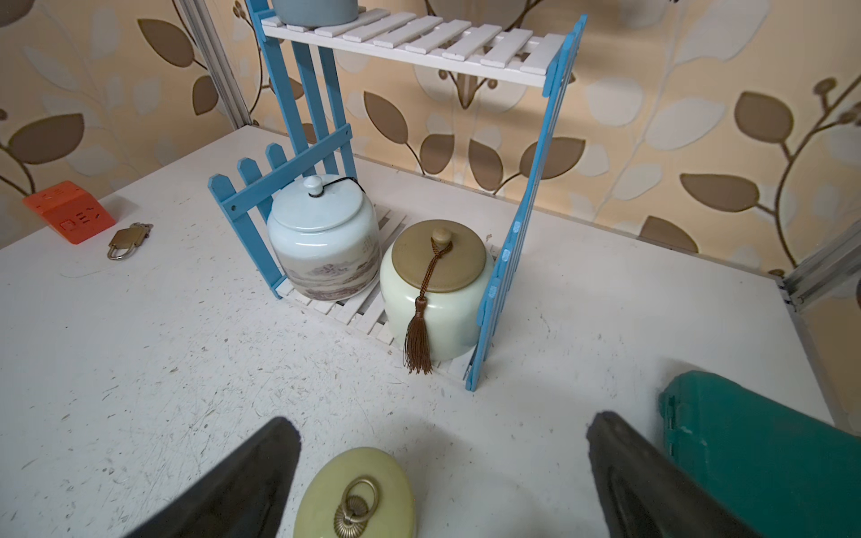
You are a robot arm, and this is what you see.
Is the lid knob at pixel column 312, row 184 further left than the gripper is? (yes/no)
Yes.
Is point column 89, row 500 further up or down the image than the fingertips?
Down.
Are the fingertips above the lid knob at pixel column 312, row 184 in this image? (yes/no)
No.
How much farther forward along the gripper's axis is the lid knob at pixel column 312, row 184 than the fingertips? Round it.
26 cm.
